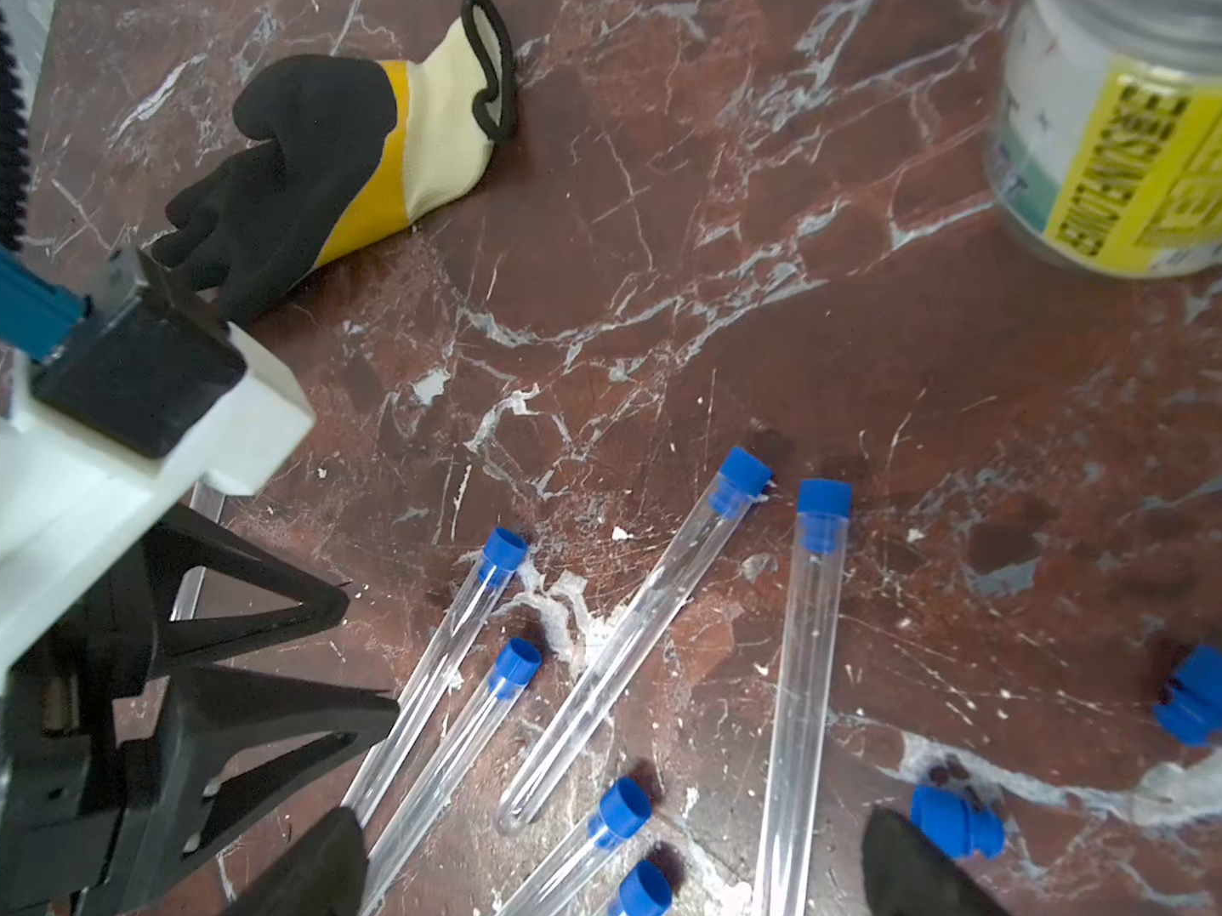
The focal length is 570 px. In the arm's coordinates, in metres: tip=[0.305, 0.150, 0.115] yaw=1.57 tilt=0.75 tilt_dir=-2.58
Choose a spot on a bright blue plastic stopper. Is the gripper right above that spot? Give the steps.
Bright blue plastic stopper: pixel (963, 829)
Spot straight below the gripper: (755, 717)
Gap right in the image ≈ 0.056 m
Gap up in the image ≈ -0.020 m
Image right, in the arm's axes = (cos(yaw), sin(yaw)) = (cos(1.57), sin(1.57)) = (0.001, 1.000)
Image up, in the arm's axes = (-sin(yaw), cos(yaw)) = (-1.000, 0.001)
Move = gap right * image right + gap up * image up = 0.056 * (0.001, 1.000) + (-0.020) * (-1.000, 0.001) = (0.020, 0.056) m
Goal = tip + move = (0.305, 0.150) + (0.020, 0.056) = (0.325, 0.206) m
Length of the move = sqrt(0.020^2 + 0.056^2) = 0.059 m
Lined up (within 0.02 m)? 0.059 >= 0.02, so no
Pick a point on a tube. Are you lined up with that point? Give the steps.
Tube: pixel (737, 486)
Spot straight below the gripper: (755, 717)
Gap right in the image ≈ -0.001 m
Gap up in the image ≈ 0.070 m
Image right, in the arm's axes = (cos(yaw), sin(yaw)) = (cos(1.57), sin(1.57)) = (0.001, 1.000)
Image up, in the arm's axes = (-sin(yaw), cos(yaw)) = (-1.000, 0.001)
Move = gap right * image right + gap up * image up = -0.001 * (0.001, 1.000) + 0.070 * (-1.000, 0.001) = (-0.070, -0.001) m
Goal = tip + move = (0.305, 0.150) + (-0.070, -0.001) = (0.235, 0.149) m
Length of the move = sqrt((-0.070)^2 + (-0.001)^2) = 0.070 m
Lined up (within 0.02 m)? 0.070 >= 0.02, so no
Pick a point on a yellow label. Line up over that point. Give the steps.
Yellow label: pixel (1202, 163)
Spot straight below the gripper: (755, 717)
Gap right in the image ≈ 0.105 m
Gap up in the image ≈ 0.119 m
Image right, in the arm's axes = (cos(yaw), sin(yaw)) = (cos(1.57), sin(1.57)) = (0.001, 1.000)
Image up, in the arm's axes = (-sin(yaw), cos(yaw)) = (-1.000, 0.001)
Move = gap right * image right + gap up * image up = 0.105 * (0.001, 1.000) + 0.119 * (-1.000, 0.001) = (-0.119, 0.105) m
Goal = tip + move = (0.305, 0.150) + (-0.119, 0.105) = (0.186, 0.255) m
Length of the move = sqrt((-0.119)^2 + 0.105^2) = 0.159 m
Lined up to begin with (within 0.02 m)? 0.159 >= 0.02, so no
